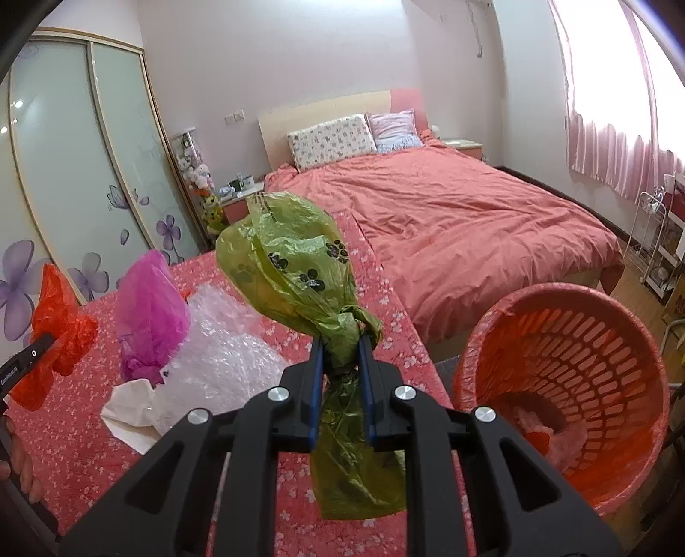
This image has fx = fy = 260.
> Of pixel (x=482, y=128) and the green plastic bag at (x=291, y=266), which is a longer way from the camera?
Pixel (x=482, y=128)
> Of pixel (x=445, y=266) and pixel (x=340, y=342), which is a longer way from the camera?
Pixel (x=445, y=266)
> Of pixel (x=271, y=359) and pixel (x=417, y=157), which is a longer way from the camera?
Pixel (x=417, y=157)
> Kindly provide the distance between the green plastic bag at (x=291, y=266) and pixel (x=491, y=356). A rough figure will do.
About 27 centimetres
